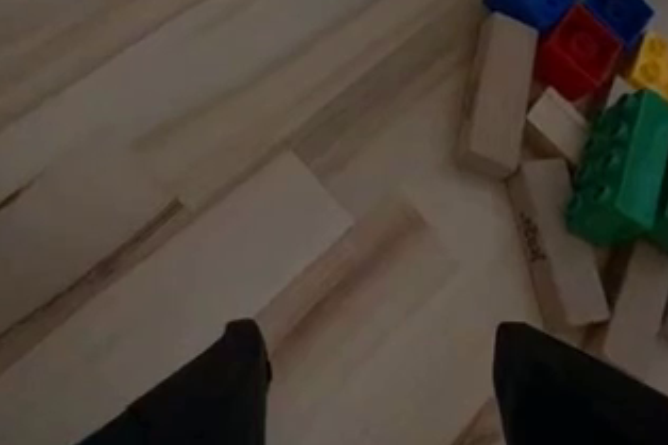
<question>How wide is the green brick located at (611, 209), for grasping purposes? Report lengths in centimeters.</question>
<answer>3.4cm</answer>
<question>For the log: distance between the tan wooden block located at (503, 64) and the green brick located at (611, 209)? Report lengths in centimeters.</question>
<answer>8.5cm</answer>
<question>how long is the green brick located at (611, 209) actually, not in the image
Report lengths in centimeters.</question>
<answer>6.9cm</answer>
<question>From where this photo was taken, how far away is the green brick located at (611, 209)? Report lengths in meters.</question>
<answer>0.281m</answer>
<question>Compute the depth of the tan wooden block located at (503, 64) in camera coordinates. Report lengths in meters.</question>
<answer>0.317m</answer>
